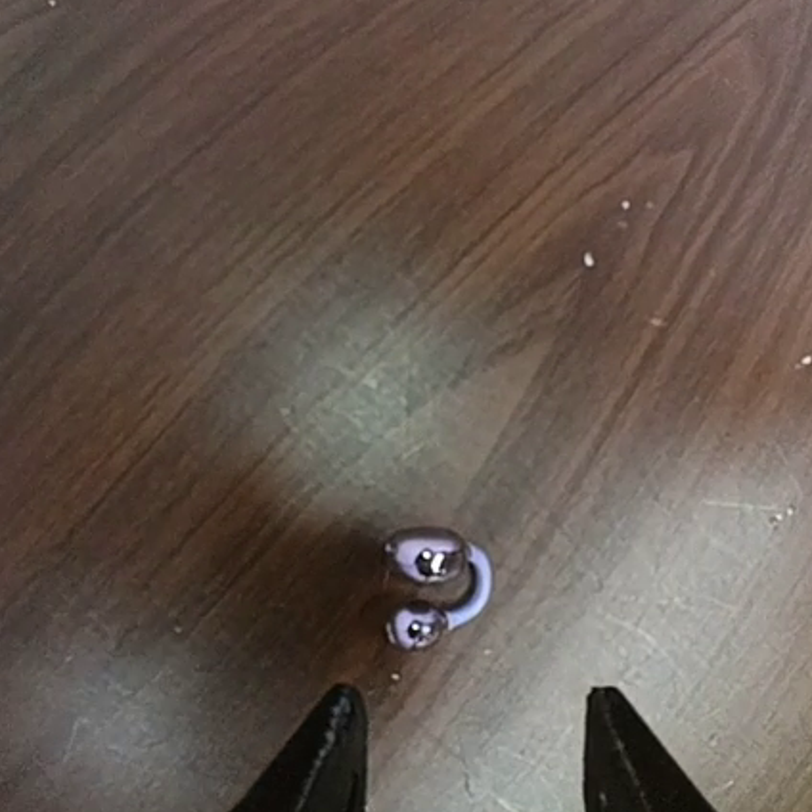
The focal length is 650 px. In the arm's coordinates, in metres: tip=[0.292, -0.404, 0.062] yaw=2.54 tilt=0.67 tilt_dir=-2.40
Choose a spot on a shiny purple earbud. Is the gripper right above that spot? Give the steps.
Shiny purple earbud: pixel (424, 554)
Where the gripper would land: (435, 656)
Gap right in the picture ≈ -0.003 m
Gap up in the picture ≈ 0.025 m
Picture right, in the arm's axes = (cos(yaw), sin(yaw)) = (cos(2.54), sin(2.54)) = (-0.824, 0.566)
Picture up, in the arm's axes = (-sin(yaw), cos(yaw)) = (-0.566, -0.824)
Move = gap right × picture right + gap up × picture up = -0.003 × (-0.824, 0.566) + 0.025 × (-0.566, -0.824) = (-0.012, -0.022) m
Goal = tip + move = (0.292, -0.404) + (-0.012, -0.022) = (0.280, -0.426) m
Length of the move = √((-0.012)² + (-0.022)²) = 0.025 m
Lined up (within 0.02 m)? 0.025 ≥ 0.02, so no
